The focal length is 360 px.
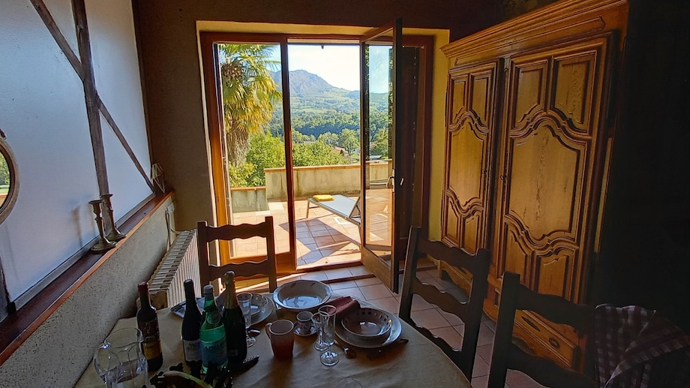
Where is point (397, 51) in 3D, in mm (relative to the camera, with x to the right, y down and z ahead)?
(355, -1001, 2500)

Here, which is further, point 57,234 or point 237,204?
point 237,204

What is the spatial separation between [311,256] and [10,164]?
3.00 metres

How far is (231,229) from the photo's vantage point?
1804 mm

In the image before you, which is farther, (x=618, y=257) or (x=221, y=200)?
(x=221, y=200)

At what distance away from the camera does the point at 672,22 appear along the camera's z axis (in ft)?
5.28

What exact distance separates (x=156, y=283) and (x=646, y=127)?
7.86 ft

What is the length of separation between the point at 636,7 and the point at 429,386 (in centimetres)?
172

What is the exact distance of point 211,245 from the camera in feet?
9.61

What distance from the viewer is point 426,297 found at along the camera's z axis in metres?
1.53

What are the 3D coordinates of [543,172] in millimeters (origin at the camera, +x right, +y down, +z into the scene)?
(1080, -123, 2044)

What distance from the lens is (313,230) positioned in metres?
4.51

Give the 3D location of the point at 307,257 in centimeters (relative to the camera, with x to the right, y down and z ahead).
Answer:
(-41, 67, 374)

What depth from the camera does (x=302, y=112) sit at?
3.13 meters

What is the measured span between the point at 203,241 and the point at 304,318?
71 centimetres

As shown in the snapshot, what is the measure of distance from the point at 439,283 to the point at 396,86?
5.81ft

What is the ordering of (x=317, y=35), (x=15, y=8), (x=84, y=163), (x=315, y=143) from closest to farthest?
(x=15, y=8)
(x=84, y=163)
(x=317, y=35)
(x=315, y=143)

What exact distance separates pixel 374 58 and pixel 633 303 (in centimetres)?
231

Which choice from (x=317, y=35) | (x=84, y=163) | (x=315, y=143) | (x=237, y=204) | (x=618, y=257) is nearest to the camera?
(x=84, y=163)

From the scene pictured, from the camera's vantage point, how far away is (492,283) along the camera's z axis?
8.10 feet

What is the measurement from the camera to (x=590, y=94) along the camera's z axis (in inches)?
68.6

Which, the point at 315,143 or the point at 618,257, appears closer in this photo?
the point at 618,257

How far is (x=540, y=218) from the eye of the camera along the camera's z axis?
6.86ft
